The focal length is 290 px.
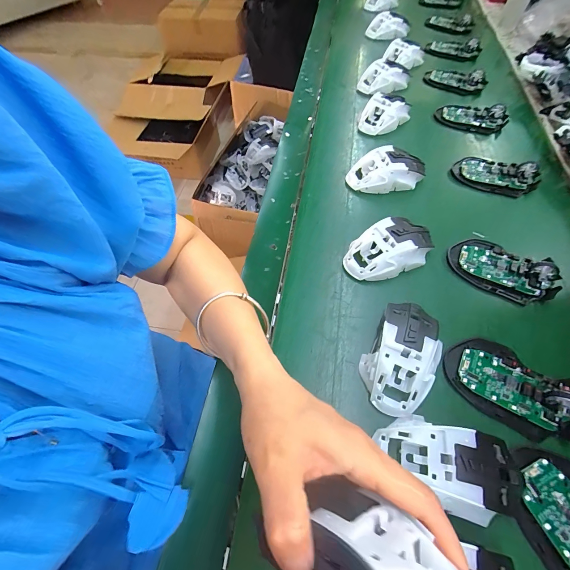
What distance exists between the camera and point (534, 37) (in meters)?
0.675

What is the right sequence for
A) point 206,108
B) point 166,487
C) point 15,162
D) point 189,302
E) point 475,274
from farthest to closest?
point 206,108
point 475,274
point 189,302
point 166,487
point 15,162

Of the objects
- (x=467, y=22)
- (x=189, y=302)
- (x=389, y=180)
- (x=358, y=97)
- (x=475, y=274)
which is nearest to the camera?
(x=189, y=302)

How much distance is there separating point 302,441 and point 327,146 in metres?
0.473

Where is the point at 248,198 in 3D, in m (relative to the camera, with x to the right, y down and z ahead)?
(-0.120, -0.286, 0.963)

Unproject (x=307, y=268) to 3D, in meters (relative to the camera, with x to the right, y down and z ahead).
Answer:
(0.029, -0.022, 0.378)

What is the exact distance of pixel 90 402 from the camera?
19.8 cm

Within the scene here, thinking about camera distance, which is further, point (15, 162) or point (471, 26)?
point (471, 26)

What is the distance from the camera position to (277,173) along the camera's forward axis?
46.6 centimetres

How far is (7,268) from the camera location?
0.151 m

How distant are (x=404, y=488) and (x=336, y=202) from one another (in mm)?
361

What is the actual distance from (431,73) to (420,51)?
0.064m

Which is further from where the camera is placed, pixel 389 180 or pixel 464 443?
pixel 389 180

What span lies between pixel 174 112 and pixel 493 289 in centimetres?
191.4

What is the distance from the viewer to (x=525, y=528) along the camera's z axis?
0.745 ft

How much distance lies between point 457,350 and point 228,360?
0.774 ft

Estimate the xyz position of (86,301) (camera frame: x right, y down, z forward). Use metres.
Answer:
(-0.134, 0.011, 0.195)

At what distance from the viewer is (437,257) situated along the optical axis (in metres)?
0.367

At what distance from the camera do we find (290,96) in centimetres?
89.3

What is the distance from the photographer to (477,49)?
635 mm

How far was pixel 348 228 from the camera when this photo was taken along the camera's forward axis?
0.398m

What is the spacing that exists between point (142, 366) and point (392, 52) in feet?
2.482

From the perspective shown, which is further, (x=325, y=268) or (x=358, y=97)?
(x=358, y=97)
